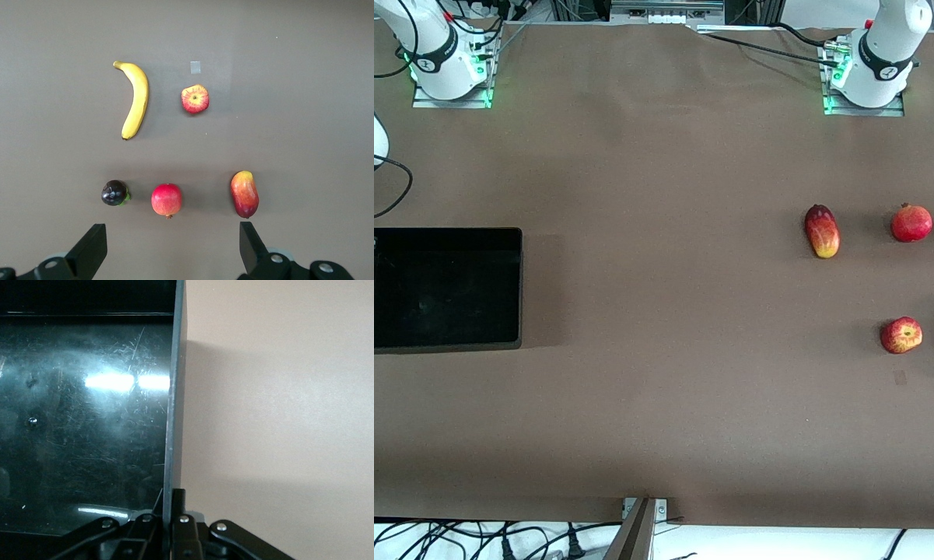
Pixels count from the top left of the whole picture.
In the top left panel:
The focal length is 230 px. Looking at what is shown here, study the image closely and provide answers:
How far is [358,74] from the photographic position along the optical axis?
57.6cm

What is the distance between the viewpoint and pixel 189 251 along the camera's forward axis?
621 millimetres

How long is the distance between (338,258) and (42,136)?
0.872 m

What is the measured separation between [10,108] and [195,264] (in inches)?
24.89

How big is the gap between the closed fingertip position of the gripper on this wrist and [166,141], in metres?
0.426

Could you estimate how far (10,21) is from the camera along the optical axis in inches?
21.07

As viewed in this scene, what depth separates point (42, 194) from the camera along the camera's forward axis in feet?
1.933

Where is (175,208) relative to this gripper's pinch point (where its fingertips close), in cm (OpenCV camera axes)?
(-2.1, 9.6, 37.7)

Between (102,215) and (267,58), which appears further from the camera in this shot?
(102,215)

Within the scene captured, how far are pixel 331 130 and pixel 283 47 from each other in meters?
0.252

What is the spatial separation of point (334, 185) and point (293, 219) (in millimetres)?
141

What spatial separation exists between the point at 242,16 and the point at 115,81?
352mm

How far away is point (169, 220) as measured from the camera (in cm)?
60.8

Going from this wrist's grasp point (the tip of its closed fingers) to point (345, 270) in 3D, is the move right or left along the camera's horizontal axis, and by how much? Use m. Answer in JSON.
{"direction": "right", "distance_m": 0.075}

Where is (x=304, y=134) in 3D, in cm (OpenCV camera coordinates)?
(30.4, -2.1, 59.1)

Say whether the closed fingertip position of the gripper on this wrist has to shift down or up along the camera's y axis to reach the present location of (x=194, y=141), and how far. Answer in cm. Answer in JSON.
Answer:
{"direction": "up", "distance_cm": 6.6}

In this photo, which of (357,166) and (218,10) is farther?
(357,166)

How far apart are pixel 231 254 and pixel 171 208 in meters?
0.240

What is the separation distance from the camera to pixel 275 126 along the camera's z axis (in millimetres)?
586

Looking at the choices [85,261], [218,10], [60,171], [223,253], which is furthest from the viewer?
[223,253]

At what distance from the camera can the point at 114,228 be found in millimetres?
607

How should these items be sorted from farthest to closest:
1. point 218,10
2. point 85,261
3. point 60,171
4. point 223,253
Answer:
point 223,253 → point 60,171 → point 218,10 → point 85,261

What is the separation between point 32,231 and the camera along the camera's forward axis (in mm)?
600

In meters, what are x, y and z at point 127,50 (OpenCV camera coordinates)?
(-0.150, -0.225, 0.553)

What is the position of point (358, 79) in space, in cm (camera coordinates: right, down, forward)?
(43.8, -16.2, 57.8)

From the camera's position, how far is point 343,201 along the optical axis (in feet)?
2.023
